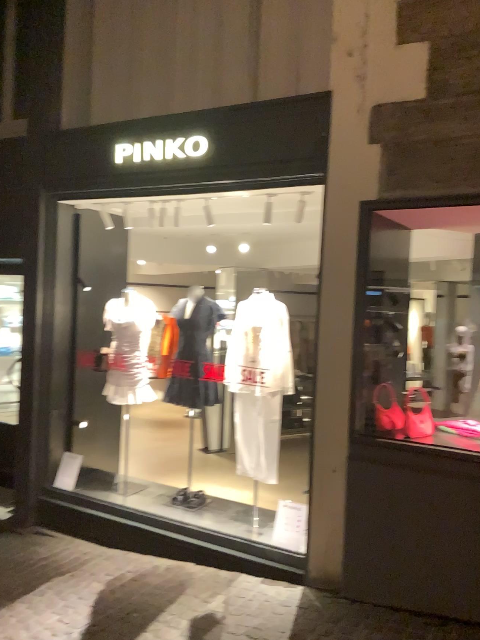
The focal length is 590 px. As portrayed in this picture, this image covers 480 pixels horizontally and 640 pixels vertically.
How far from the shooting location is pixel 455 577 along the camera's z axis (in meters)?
3.21

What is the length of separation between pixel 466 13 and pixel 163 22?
2.50 metres

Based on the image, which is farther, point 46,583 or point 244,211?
point 244,211

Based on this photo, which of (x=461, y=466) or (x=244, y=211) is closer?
(x=461, y=466)

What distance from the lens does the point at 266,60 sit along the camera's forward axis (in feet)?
13.9

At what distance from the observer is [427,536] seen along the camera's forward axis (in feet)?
10.8

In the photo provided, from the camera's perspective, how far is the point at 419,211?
133 inches

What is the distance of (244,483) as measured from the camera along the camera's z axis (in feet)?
15.8

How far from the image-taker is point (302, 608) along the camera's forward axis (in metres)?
3.45

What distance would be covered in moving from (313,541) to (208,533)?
0.87 m

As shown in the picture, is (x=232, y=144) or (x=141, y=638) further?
(x=232, y=144)

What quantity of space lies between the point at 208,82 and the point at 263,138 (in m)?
0.95

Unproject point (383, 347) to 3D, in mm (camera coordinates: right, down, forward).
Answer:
(936, 177, 3871)

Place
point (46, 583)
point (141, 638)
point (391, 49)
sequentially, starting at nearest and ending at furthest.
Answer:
point (141, 638)
point (391, 49)
point (46, 583)

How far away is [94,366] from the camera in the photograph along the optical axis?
16.4ft

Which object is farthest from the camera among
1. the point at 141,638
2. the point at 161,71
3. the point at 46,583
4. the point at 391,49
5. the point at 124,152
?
the point at 161,71

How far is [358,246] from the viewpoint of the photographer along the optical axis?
3.60 metres

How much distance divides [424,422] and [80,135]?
132 inches

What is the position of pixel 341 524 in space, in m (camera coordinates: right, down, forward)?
(0.61, 1.24, 3.60)

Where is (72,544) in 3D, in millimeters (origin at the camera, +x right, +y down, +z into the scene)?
(-1282, 1711, 4565)

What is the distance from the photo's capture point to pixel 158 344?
478cm

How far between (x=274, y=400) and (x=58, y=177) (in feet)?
8.18

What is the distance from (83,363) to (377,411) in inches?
98.6
